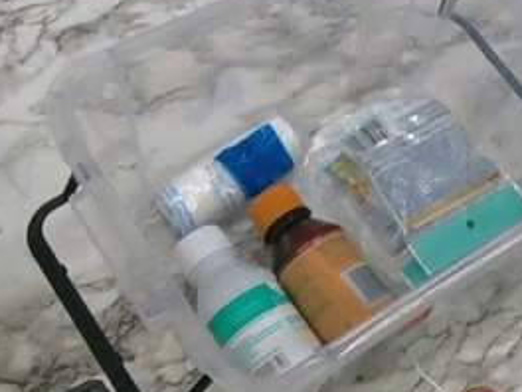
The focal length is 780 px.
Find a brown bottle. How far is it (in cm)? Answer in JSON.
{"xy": [321, 268], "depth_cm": 38.5}
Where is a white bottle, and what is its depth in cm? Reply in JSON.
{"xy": [246, 309], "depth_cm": 37.0}
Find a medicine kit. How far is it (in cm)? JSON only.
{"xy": [382, 80], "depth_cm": 48.5}
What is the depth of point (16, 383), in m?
0.387
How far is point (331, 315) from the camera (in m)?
0.381
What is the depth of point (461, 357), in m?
0.428
